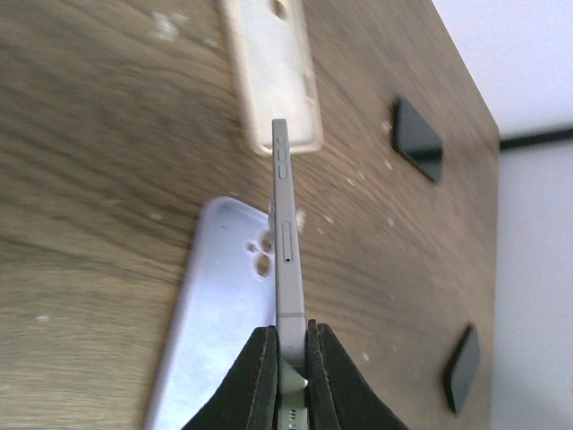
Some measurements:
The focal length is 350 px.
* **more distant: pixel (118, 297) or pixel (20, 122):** Pixel (118, 297)
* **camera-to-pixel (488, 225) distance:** 70.7 centimetres
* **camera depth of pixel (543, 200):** 76.5 centimetres
